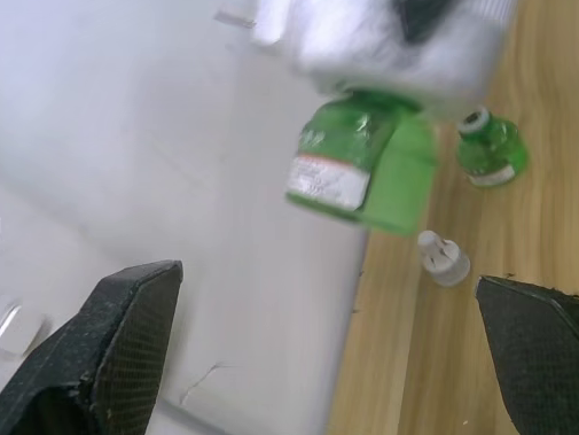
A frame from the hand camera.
(1) What's the actual width across the green liquid bottle? Roughly is fine.
Solution: Just about 46mm.
(2) The small white cap and the green liquid bottle: distance? Roughly is fine.
Solution: Somewhere around 198mm.
(3) Compare the small white cap with the green liquid bottle: which one is closer to the camera?
Solution: The closer one is the green liquid bottle.
